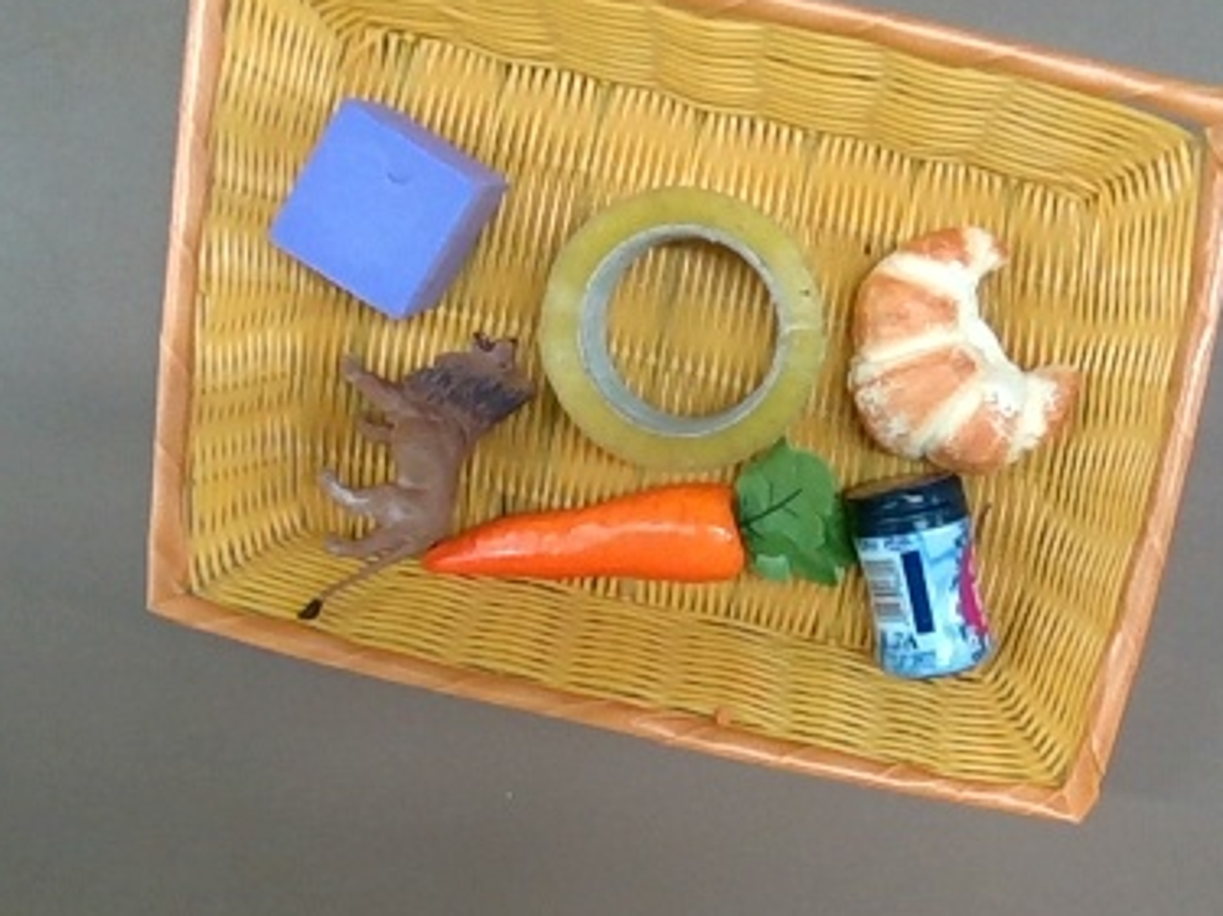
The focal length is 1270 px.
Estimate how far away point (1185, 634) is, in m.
0.55
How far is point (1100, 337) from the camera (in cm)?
51.7
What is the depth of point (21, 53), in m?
0.54
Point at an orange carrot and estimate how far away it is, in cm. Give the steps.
Location: (670, 529)
Opposite edges: (471, 531), (738, 531)
Size in pixels = 738 - 471 = 267 px
Actual size ≈ 11.8 cm
Depth = focal length · actual size / size in pixels = 1270 · 11.8 / 267 = 56.1 cm
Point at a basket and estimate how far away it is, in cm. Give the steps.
Location: (604, 79)
Opposite edges: (172, 254), (1184, 463)
Size in pixels = √((1184 - 172)² + (463 - 254)²) = 1033 px
Actual size ≈ 39.2 cm
Depth = focal length · actual size / size in pixels = 1270 · 39.2 / 1033 = 48.2 cm
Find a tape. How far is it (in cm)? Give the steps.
Location: (657, 438)
Opposite edges: (543, 330), (823, 330)
Size in pixels = 823 - 543 = 280 px
Actual size ≈ 11.0 cm
Depth = focal length · actual size / size in pixels = 1270 · 11.0 / 280 = 49.9 cm
